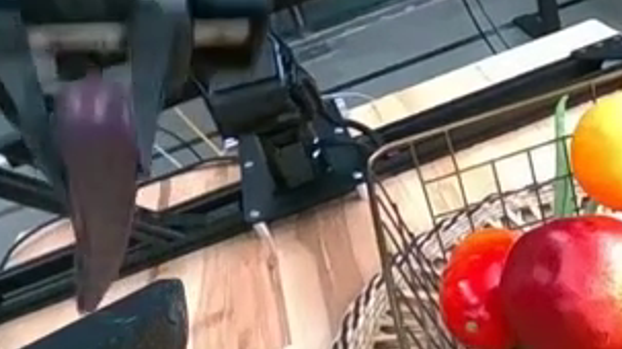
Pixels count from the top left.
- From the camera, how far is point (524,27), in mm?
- 2890 mm
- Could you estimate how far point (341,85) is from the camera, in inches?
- 118.1 in
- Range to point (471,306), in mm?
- 376 mm
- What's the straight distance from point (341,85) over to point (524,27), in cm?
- 85.4 cm
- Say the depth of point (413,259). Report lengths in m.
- 0.532 m
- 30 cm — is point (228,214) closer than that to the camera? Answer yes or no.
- no
